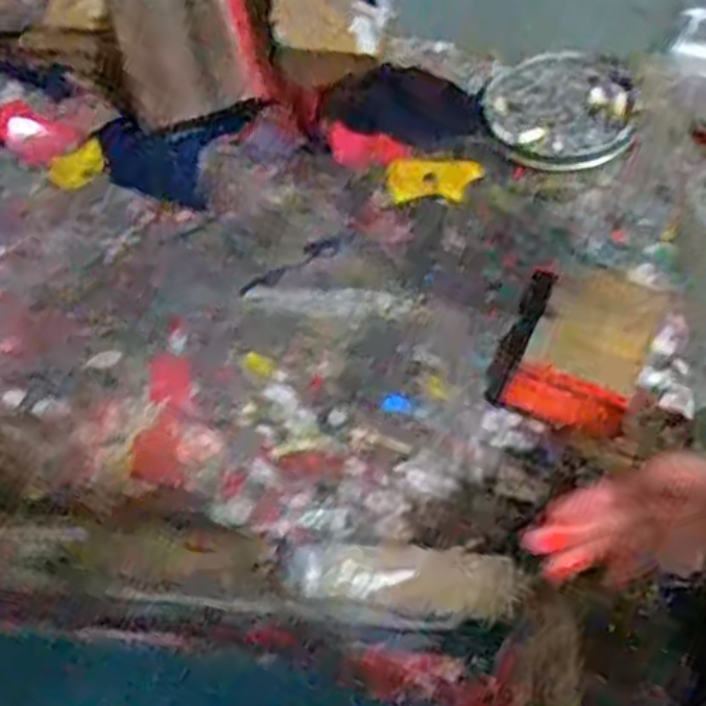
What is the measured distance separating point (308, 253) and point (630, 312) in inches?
7.47

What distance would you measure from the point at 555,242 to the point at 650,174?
83mm

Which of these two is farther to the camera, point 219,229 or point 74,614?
point 219,229

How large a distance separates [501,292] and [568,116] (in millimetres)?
142

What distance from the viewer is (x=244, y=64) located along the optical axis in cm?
61.5

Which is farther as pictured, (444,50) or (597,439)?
(444,50)

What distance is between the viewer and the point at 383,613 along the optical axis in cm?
42.4

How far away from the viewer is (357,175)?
2.014ft

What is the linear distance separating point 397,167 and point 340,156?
0.038m

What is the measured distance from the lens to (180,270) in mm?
569

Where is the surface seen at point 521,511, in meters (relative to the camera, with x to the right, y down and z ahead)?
(0.086, 0.081, 0.486)

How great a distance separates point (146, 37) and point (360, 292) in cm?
21.3

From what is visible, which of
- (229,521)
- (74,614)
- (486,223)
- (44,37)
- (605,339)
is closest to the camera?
(74,614)

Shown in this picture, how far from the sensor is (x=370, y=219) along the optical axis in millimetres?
598

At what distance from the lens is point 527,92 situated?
0.645 meters

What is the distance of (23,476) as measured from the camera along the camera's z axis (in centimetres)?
48.3

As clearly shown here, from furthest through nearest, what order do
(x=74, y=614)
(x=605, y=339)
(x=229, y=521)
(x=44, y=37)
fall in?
(x=44, y=37), (x=605, y=339), (x=229, y=521), (x=74, y=614)

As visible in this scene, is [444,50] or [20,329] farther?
[444,50]

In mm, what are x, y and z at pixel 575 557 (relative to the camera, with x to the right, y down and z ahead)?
(91, 84, 393)

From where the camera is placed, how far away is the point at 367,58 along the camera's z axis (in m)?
0.634

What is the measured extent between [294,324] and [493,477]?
14.4 cm

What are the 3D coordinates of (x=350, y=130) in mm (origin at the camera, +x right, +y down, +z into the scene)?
(-2, -143, 627)

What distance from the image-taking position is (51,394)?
519mm
